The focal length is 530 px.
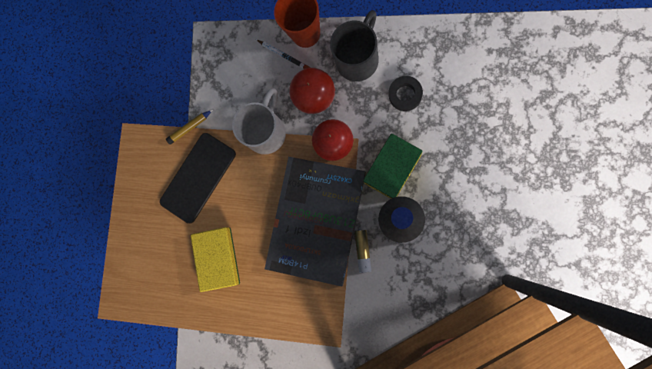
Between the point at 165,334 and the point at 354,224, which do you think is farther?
the point at 165,334

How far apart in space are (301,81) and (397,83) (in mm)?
166

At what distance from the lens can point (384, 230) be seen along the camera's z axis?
772 mm

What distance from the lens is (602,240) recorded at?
0.854 meters

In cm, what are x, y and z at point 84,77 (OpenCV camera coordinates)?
(-82.8, -36.7, 180.9)

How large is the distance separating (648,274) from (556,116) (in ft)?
0.953

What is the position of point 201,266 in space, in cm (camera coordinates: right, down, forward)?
(-21.4, 14.0, 90.4)

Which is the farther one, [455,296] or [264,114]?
[264,114]

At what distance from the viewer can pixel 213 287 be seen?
0.898 metres

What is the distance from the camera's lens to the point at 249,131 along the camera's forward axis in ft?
3.091

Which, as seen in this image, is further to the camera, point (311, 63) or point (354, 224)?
point (311, 63)

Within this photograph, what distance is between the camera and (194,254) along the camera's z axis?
2.979ft

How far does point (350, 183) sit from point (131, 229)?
407 mm

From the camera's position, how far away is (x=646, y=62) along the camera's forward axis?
0.873 metres

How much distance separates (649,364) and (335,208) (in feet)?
1.937

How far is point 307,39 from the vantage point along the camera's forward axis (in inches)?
35.55

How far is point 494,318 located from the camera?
68.5 centimetres
